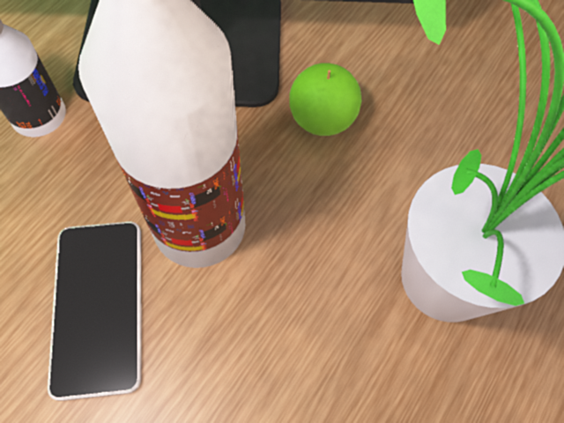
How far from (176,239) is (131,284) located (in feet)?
0.251

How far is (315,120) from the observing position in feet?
1.774

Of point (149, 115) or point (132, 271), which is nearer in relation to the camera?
point (149, 115)

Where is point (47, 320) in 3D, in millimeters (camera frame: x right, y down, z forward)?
(-207, 96, 495)

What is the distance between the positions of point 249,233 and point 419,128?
21.3 centimetres

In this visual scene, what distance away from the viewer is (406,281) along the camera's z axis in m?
0.489

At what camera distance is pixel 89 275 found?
0.505 m

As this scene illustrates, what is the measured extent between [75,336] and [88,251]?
0.078 metres

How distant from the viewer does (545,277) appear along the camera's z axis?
409 mm

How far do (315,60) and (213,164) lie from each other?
301 millimetres

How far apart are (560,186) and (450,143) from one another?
0.115m

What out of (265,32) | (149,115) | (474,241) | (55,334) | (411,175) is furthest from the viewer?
(265,32)

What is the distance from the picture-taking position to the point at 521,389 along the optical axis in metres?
0.478

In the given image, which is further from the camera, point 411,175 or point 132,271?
point 411,175

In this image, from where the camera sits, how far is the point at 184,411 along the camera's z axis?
1.524 feet

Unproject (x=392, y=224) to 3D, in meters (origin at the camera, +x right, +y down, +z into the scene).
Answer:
(0.107, 0.012, 0.543)

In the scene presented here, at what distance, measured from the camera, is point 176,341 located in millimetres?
489

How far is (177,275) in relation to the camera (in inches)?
20.31

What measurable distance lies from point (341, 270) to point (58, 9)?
1.470ft

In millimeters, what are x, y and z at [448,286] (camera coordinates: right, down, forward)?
(119, 54, 404)

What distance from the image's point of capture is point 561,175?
31.7 centimetres

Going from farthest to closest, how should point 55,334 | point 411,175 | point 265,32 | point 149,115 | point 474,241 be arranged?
point 265,32 > point 411,175 > point 55,334 > point 474,241 > point 149,115

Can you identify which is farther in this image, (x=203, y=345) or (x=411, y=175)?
(x=411, y=175)
